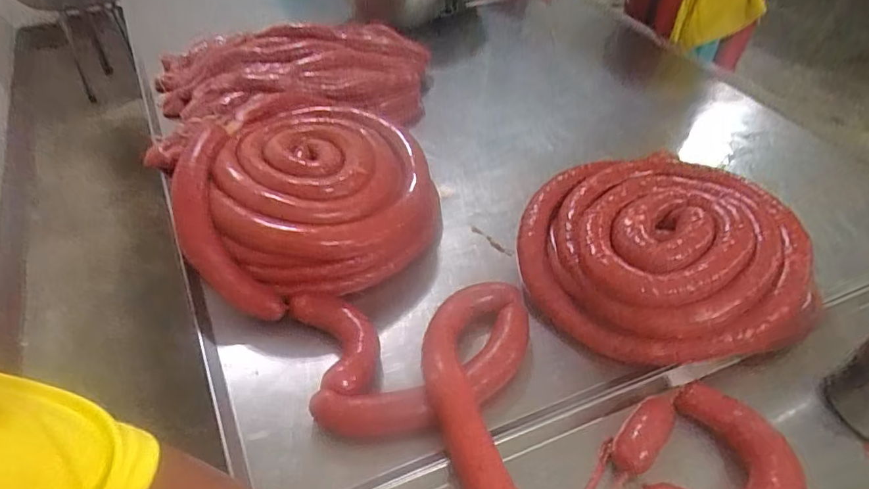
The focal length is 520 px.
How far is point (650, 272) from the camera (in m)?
0.568
